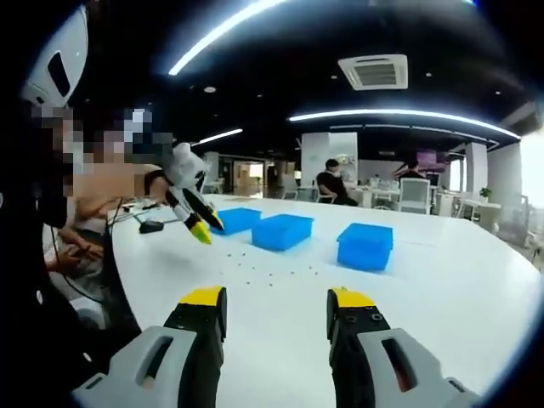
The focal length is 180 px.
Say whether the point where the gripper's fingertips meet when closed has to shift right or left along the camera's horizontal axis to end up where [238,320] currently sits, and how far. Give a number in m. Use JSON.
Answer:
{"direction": "left", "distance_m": 0.059}

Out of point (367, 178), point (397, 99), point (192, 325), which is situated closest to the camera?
point (192, 325)

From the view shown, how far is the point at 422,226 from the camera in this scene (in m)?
0.586

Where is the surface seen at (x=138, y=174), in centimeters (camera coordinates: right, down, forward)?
(-27.5, -6.3, 27.9)

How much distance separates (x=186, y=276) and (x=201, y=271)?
0.034 metres

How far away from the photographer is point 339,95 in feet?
8.645

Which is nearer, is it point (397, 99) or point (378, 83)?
point (378, 83)

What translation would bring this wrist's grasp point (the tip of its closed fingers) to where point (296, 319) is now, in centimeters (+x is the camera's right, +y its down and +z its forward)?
(1.5, 9.1, 7.2)

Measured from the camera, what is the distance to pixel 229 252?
41.4cm

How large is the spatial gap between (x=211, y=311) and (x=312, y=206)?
1.039m

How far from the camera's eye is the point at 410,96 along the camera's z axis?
77.48 inches

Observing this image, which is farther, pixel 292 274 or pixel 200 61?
pixel 200 61

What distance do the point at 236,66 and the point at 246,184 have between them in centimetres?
313.0

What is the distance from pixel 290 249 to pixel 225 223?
0.216 metres

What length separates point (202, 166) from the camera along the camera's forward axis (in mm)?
331

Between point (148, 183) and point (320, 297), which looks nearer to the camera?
point (320, 297)

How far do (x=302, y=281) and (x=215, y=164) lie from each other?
16.175 feet

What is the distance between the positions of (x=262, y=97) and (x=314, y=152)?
225.9cm

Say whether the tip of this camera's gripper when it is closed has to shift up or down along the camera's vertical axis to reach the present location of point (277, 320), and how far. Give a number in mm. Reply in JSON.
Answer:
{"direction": "down", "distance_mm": 92}

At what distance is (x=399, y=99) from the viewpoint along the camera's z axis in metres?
2.182

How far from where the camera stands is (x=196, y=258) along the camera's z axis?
362mm

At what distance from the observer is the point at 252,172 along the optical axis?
4.715 m

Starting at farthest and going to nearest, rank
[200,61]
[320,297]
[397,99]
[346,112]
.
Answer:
[346,112] → [397,99] → [200,61] → [320,297]

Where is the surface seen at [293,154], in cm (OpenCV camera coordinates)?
(47.9, -140.6, 469.5)

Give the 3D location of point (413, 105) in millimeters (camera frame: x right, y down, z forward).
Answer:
(2586, -1891, 2217)

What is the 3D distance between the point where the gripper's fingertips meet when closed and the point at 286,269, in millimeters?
223

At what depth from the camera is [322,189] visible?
2.782m
